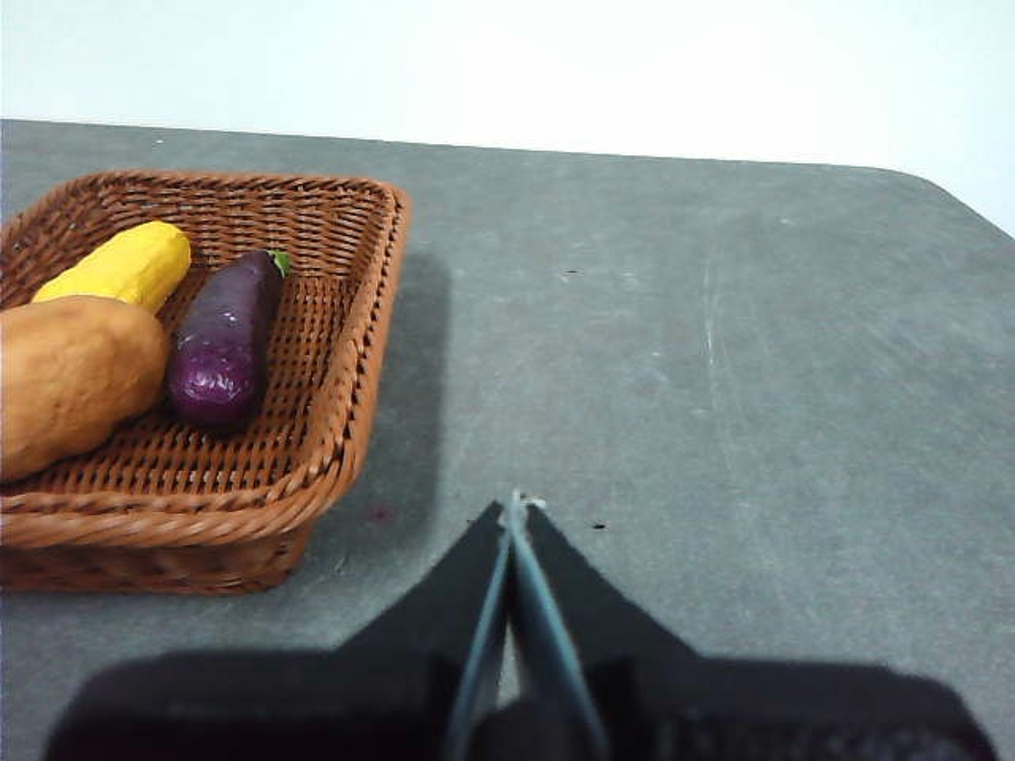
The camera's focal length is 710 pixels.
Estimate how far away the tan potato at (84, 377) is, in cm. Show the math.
True span ≈ 6.0 cm
Edge pixels: (84, 297), (84, 452)
Span in the image = 452 - 297 = 155 px
Depth = focal length * true span / span in the image = 710 * 6.0 / 155 = 27.5 cm
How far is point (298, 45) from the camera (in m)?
0.66
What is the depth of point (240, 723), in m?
0.05
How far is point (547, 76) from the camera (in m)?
0.68
